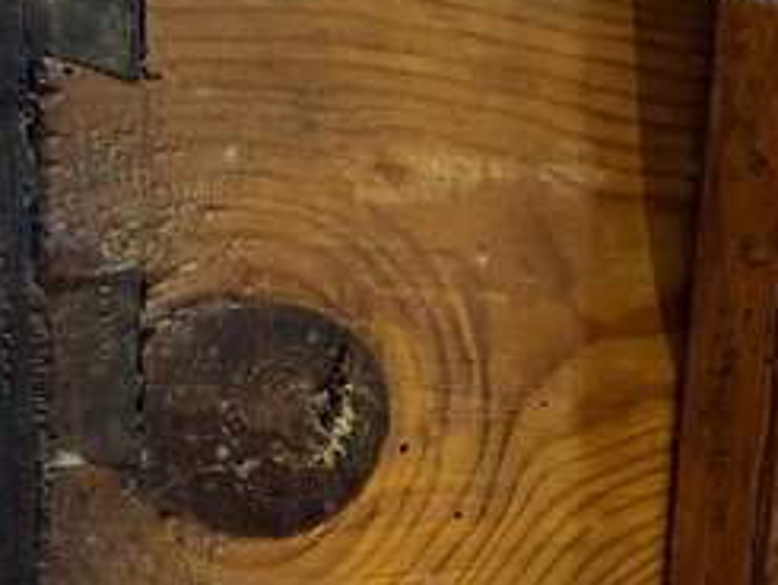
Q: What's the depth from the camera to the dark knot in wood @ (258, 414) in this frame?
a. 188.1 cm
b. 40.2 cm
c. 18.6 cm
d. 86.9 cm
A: b
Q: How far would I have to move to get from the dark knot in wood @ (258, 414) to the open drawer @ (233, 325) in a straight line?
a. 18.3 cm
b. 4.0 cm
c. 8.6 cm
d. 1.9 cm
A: d
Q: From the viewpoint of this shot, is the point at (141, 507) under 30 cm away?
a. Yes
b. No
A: b
